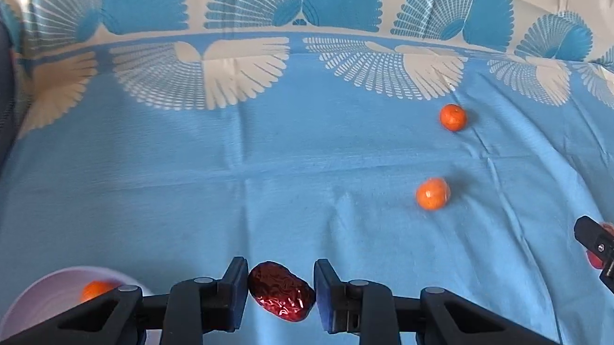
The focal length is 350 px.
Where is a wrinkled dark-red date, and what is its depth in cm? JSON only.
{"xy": [280, 298], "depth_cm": 13.0}
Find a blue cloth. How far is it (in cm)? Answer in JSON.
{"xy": [247, 174], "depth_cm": 38.3}
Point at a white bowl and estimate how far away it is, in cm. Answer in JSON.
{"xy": [27, 305], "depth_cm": 25.4}
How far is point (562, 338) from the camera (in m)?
0.263
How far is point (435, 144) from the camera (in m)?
0.418
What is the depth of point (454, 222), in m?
0.355
